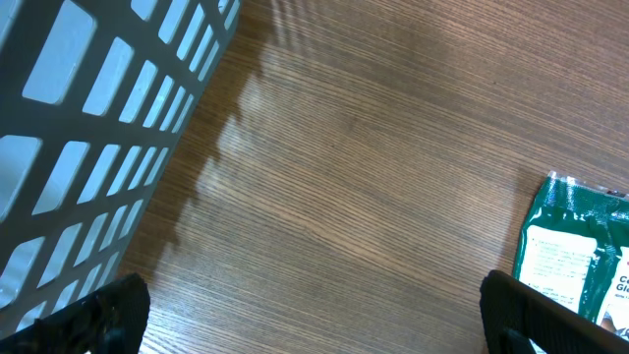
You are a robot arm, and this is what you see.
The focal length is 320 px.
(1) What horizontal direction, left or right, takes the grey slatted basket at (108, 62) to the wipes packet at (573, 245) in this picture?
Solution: right
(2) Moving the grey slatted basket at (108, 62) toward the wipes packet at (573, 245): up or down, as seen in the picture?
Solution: down
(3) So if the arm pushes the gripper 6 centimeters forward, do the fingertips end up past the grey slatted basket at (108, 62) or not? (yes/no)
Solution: Yes
